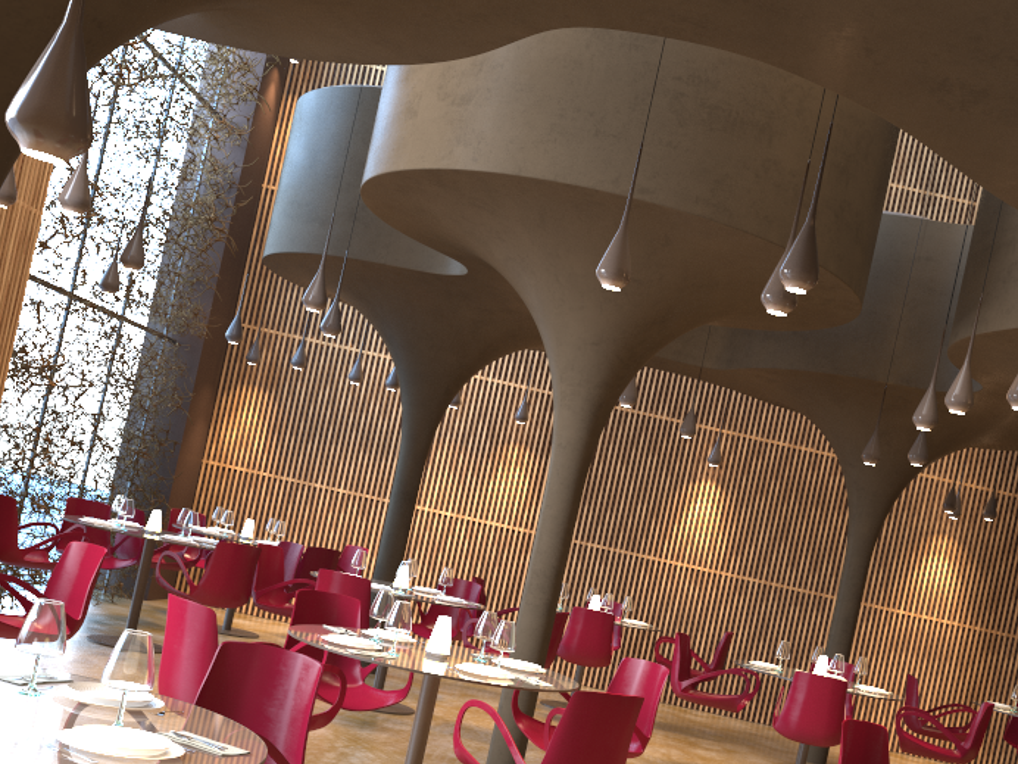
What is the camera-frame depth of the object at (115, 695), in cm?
420.0
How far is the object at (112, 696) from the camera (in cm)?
420.0
